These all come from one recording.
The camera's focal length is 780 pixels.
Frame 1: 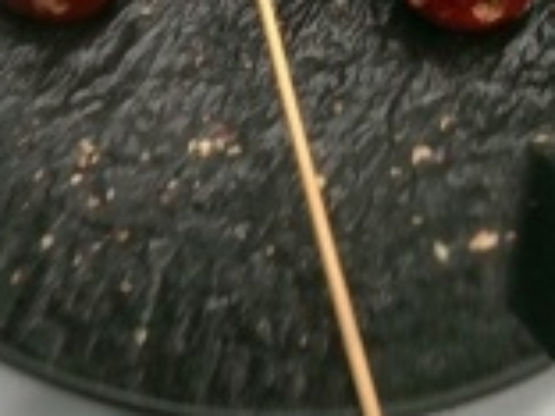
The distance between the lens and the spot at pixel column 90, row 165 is 149 millimeters.
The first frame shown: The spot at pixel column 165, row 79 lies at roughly 162 millimeters from the camera.
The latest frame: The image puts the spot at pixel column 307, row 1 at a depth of 175 millimeters.
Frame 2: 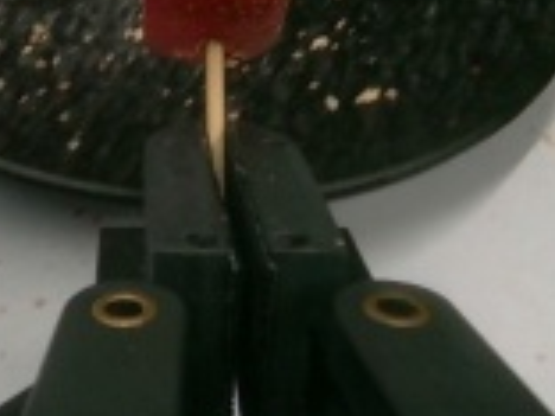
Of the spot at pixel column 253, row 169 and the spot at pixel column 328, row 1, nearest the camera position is the spot at pixel column 253, row 169.
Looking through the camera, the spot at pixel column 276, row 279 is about 76 millimeters away.
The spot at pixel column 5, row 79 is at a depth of 159 millimeters.
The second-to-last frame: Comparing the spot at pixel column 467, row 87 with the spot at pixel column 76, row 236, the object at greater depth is the spot at pixel column 467, row 87.
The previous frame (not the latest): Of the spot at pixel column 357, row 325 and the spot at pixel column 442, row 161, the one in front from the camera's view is the spot at pixel column 357, row 325.
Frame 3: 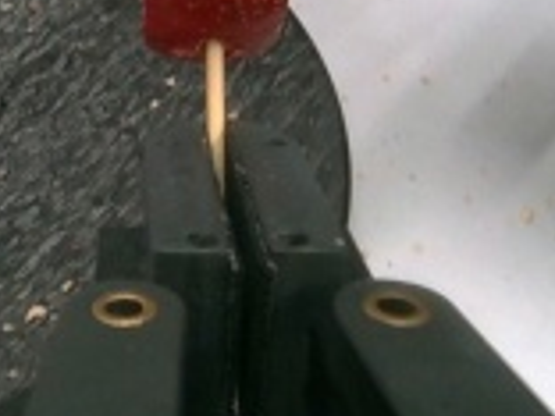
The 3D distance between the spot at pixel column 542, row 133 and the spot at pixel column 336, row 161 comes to 89 millimeters.
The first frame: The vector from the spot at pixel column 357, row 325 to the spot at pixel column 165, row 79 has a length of 64 millimeters.
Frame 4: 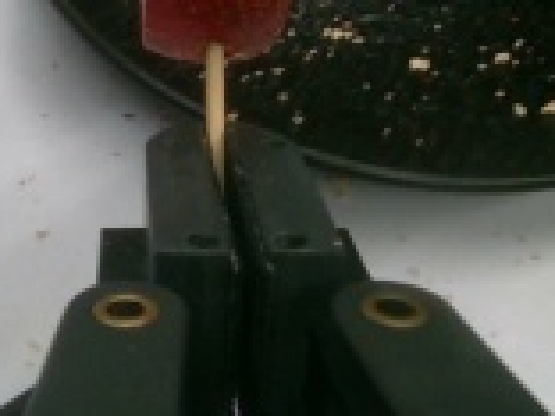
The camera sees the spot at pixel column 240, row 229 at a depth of 82 millimeters.
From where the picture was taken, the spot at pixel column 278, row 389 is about 77 millimeters away.
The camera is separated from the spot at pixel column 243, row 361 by 81 millimeters.
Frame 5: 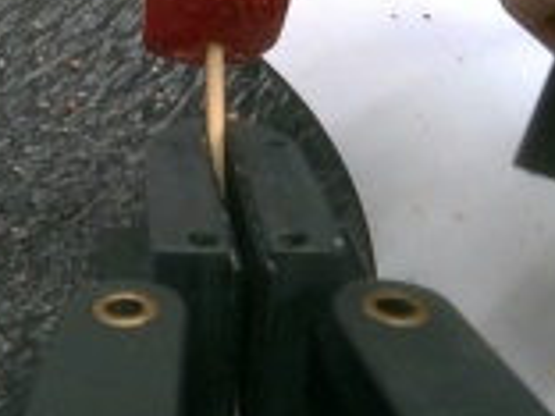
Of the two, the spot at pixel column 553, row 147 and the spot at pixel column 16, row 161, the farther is the spot at pixel column 16, row 161.
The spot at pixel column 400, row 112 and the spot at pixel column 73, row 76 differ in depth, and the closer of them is the spot at pixel column 73, row 76.
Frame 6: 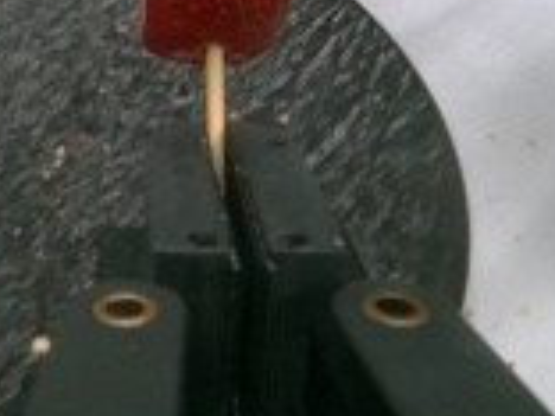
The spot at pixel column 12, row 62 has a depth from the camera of 200 millimeters.
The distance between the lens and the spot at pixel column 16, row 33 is 207 millimeters.
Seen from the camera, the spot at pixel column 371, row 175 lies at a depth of 203 millimeters.
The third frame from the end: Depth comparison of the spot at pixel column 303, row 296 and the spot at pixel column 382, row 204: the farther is the spot at pixel column 382, row 204.
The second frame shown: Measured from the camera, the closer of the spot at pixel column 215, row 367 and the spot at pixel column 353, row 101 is the spot at pixel column 215, row 367.
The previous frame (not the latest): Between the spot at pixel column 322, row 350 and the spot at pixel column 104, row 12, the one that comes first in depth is the spot at pixel column 322, row 350.
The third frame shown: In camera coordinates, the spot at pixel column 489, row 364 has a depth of 68 millimeters.
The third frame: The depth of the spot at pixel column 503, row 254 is 219 millimeters.
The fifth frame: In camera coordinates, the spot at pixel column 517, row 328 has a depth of 230 millimeters.
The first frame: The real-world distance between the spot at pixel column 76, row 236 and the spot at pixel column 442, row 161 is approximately 74 millimeters.
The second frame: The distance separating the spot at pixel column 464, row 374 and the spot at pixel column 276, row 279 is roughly 19 millimeters.
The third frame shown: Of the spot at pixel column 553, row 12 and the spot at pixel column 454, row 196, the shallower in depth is the spot at pixel column 454, row 196.
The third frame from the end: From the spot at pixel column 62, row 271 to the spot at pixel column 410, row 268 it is 79 millimeters.
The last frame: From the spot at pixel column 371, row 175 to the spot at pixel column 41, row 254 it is 85 millimeters.
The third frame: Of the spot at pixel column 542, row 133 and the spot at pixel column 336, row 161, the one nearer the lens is the spot at pixel column 336, row 161.
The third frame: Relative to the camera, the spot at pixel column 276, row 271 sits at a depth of 76 millimeters.
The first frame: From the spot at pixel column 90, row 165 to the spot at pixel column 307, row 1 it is 63 millimeters.
